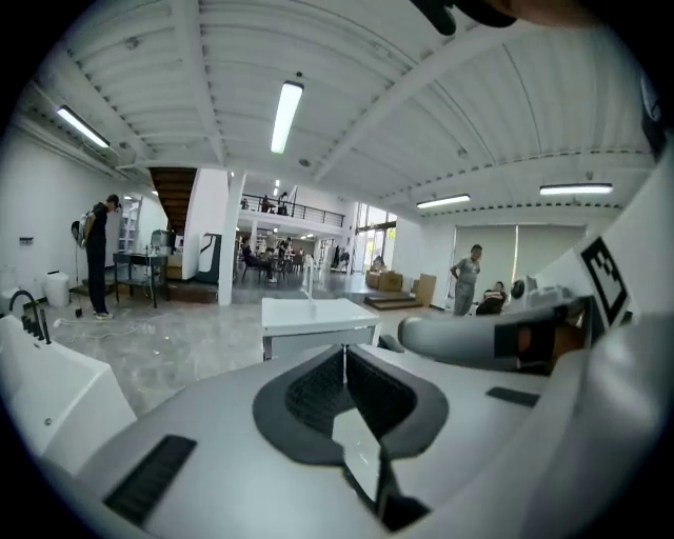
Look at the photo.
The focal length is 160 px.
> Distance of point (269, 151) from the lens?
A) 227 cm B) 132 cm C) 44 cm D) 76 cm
A
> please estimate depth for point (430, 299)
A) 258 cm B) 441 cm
B
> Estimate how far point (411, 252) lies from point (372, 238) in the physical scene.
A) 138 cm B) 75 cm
A
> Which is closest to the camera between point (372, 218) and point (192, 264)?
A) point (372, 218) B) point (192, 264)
B
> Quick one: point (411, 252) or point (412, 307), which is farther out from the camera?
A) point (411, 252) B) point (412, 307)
A
